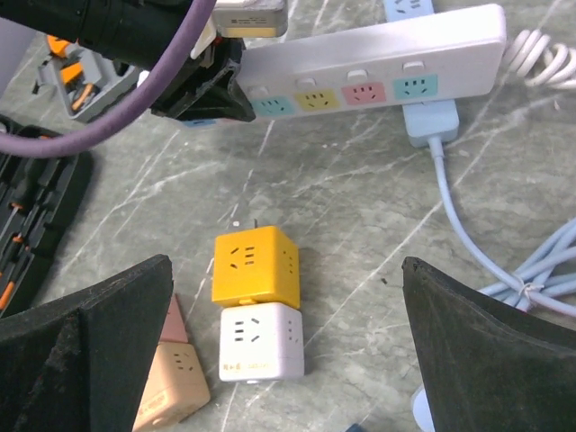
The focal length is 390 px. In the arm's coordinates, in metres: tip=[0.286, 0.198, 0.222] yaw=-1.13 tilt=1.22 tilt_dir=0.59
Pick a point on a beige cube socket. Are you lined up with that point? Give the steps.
Beige cube socket: pixel (175, 395)
Spot straight below the gripper: (383, 309)
Error right in the image ≈ -0.164 m
Error up in the image ≈ -0.070 m
Image right, in the arm's axes = (cos(yaw), sin(yaw)) = (cos(-1.13), sin(-1.13)) = (0.427, -0.904)
Image up, in the arm's axes = (-sin(yaw), cos(yaw)) = (0.904, 0.427)
Move = error right × image right + error up × image up = -0.164 × (0.427, -0.904) + (-0.070) × (0.904, 0.427) = (-0.133, 0.118) m
Target = tip + move = (0.286, 0.198) + (-0.133, 0.118) = (0.153, 0.316) m
Length of the move = √((-0.133)² + 0.118²) = 0.178 m
Lined up (within 0.02 m)? 0.178 ≥ 0.02, so no
